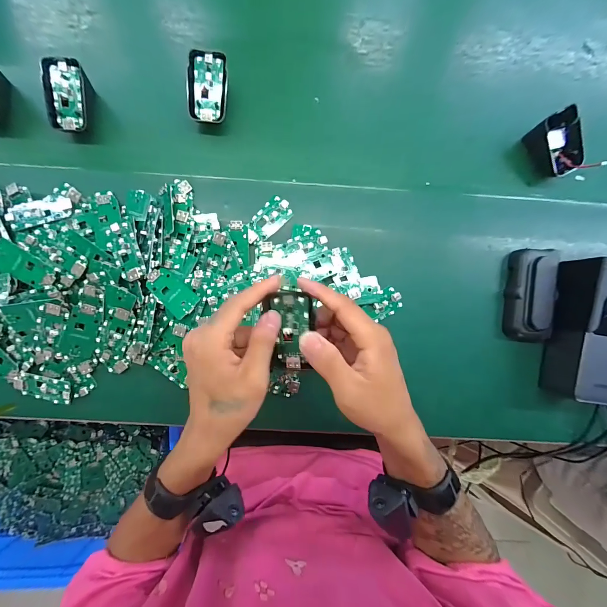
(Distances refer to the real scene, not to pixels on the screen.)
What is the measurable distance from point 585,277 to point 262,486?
0.462 metres

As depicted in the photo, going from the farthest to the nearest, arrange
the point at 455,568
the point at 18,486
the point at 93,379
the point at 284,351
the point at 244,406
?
1. the point at 18,486
2. the point at 93,379
3. the point at 455,568
4. the point at 284,351
5. the point at 244,406

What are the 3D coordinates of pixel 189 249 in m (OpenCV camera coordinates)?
(-0.130, -0.059, 0.343)

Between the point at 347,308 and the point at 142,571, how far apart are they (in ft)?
1.036

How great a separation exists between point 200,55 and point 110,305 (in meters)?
0.296

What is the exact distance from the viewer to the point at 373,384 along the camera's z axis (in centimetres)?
23.6

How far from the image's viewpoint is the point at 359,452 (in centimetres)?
44.0

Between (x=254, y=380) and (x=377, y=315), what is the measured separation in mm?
194

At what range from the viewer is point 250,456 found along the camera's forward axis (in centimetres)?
43.9

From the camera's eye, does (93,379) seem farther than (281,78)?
No

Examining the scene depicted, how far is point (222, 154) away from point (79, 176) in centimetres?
26.3

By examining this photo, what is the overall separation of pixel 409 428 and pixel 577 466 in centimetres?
53.8

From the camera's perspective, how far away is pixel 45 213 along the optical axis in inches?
12.87

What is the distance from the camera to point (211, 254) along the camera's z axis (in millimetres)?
345

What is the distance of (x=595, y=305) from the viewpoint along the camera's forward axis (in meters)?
0.343

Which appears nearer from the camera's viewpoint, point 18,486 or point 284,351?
point 284,351

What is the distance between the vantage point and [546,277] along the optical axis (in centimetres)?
36.8

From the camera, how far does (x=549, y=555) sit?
4.443ft

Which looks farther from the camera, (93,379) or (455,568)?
(93,379)

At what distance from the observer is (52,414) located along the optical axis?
336mm

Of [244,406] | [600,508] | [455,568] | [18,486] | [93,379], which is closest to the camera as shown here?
[244,406]

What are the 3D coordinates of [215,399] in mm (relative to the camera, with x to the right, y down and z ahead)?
(-66, 73, 221)

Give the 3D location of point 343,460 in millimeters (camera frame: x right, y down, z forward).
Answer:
(57, 228, 429)
